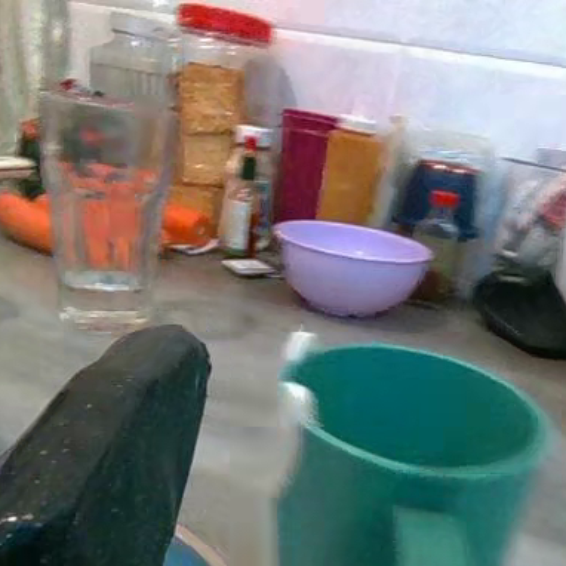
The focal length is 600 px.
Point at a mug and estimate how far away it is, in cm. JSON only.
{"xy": [409, 517], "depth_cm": 14.6}
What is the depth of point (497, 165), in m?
0.598
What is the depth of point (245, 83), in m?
0.664
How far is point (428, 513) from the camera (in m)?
0.147
